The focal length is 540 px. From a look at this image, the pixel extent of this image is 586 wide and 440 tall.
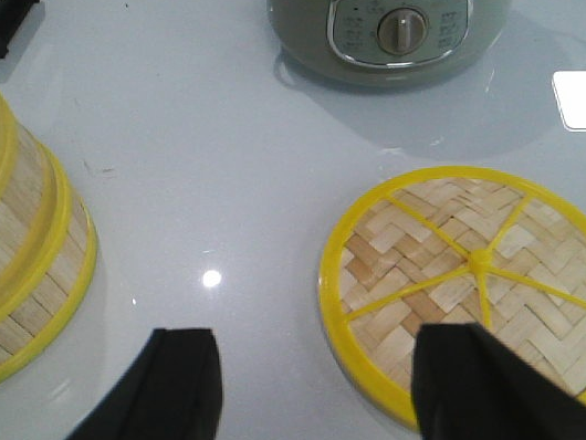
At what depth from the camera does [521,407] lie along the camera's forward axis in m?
0.082

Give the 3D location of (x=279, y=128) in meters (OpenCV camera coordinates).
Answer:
(-0.013, -0.088, 0.524)

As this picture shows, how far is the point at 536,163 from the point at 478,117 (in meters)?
0.071

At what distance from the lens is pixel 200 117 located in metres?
0.540

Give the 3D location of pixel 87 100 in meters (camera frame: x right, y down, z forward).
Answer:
(-0.210, -0.123, 0.566)

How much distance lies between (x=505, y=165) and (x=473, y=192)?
0.072 m

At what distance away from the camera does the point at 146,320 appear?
1.357 ft

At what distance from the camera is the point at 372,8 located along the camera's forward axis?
0.447 metres

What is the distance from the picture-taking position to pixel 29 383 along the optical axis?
0.391 meters

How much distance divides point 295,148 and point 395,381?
0.239 meters

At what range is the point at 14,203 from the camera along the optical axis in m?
0.348

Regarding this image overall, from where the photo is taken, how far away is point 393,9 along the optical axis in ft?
1.458

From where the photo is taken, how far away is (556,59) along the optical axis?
1.820 feet

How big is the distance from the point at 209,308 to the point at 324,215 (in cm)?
12.4

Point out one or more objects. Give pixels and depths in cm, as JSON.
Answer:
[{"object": "lid", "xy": [478, 287], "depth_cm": 36.8}]

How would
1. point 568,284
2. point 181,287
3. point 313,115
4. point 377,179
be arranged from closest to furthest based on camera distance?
point 568,284
point 181,287
point 377,179
point 313,115

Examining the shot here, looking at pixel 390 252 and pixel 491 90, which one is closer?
pixel 390 252

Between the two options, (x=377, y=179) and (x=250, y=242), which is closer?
(x=250, y=242)
